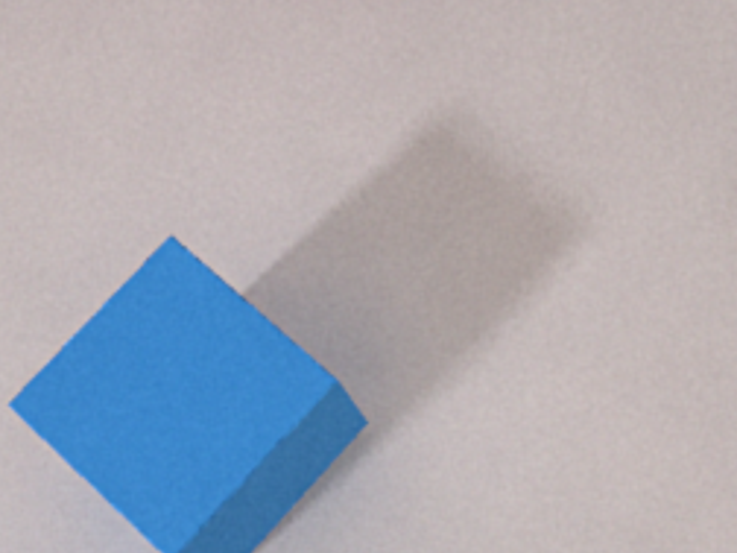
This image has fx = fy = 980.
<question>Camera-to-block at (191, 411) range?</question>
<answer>About 0.165 meters.</answer>
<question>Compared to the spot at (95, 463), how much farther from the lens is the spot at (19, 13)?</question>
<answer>By about 0.080 meters.</answer>
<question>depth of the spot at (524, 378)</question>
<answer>Depth: 0.200 meters.</answer>
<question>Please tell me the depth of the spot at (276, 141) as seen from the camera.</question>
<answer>Close to 0.225 meters.</answer>
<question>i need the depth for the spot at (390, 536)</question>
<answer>0.193 meters from the camera.</answer>
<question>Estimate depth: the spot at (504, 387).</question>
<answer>Depth: 0.200 meters.</answer>
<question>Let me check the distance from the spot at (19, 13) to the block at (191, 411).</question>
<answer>That's roughly 0.126 meters.</answer>
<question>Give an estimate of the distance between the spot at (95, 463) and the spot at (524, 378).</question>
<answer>Estimated: 0.086 meters.</answer>
